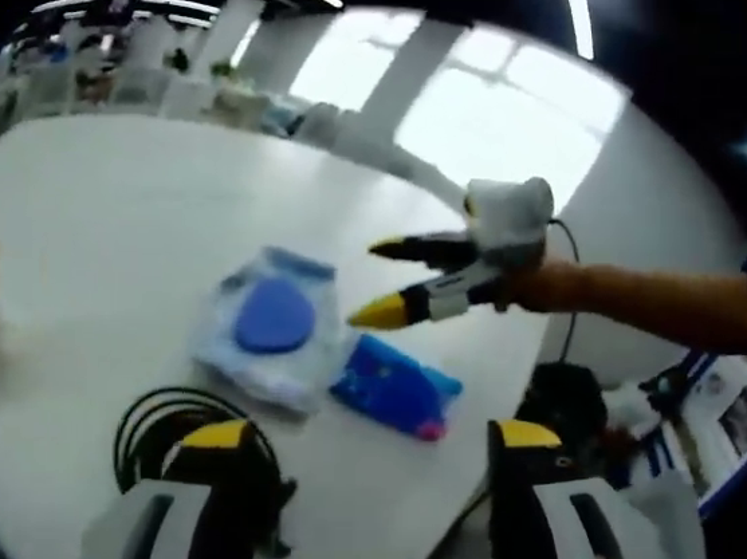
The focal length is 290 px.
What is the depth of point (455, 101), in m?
2.084
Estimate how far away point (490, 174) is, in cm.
208.2
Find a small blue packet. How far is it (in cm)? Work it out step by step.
Location: (384, 385)
Opposite edges: (380, 423), (414, 360)
Apparent size = √((414 - 380)² + (423 - 360)²) = 72 px
Real size ≈ 7.1 cm
Depth = focal length · real size / apparent size = 290 · 7.1 / 72 = 28.6 cm
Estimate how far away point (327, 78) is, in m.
3.003
